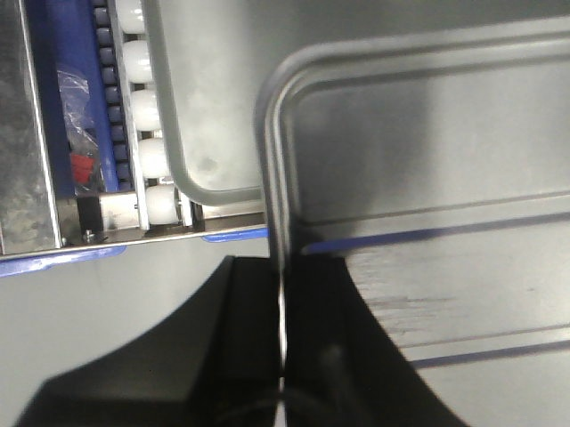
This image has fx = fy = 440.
**How much distance separates the camera from the spot at pixel (529,195)?
[A] 5 inches
[B] 3 inches**
A

**Depth reading at the spot at pixel (19,137)?
[A] 1 inch
[B] 11 inches
[C] 5 inches
[D] 3 inches**
B

**Looking at this photo, what's the depth of the spot at pixel (333,165)? Answer in inches. No need to be exact.**
5 inches

**Can you see whether the spot at pixel (293,120) or the spot at pixel (69,175) is farther from the camera?
[A] the spot at pixel (69,175)
[B] the spot at pixel (293,120)**
A

**What's the z-distance of the spot at pixel (507,276) from the camera?
[A] 5 inches
[B] 25 inches
[C] 11 inches
[D] 55 inches**
A

